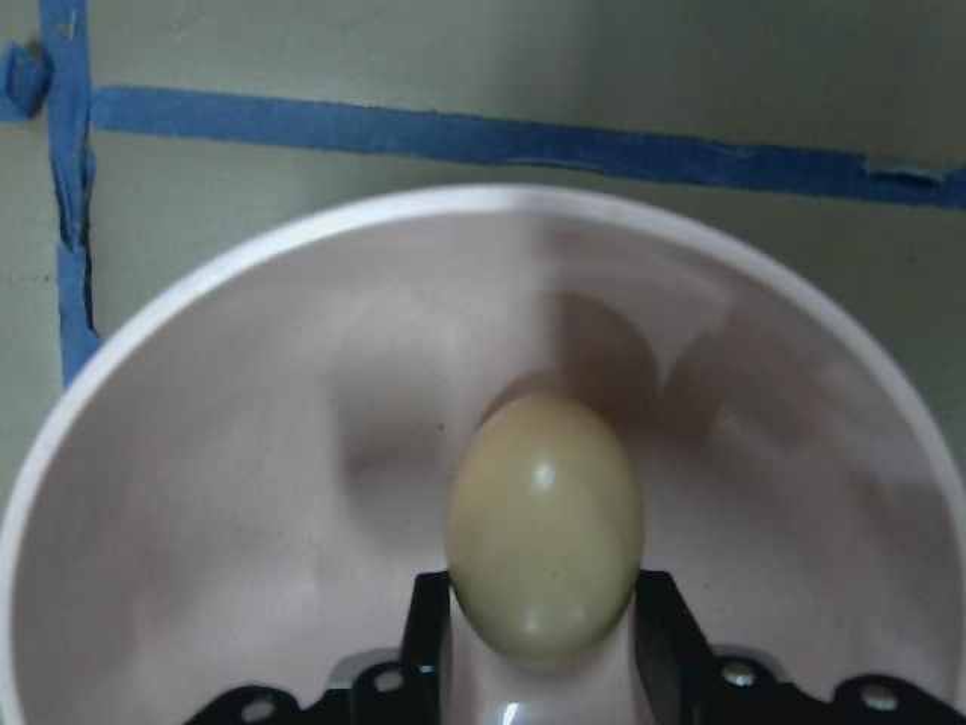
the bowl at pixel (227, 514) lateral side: Left
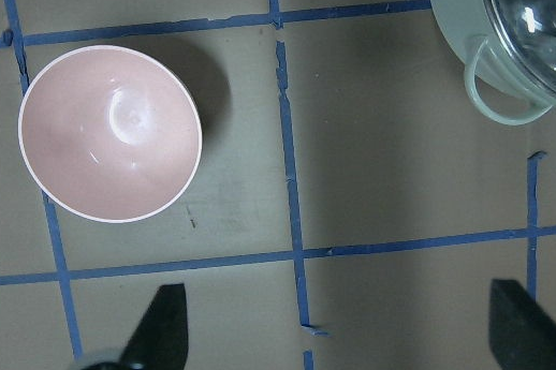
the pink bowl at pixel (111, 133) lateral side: Left
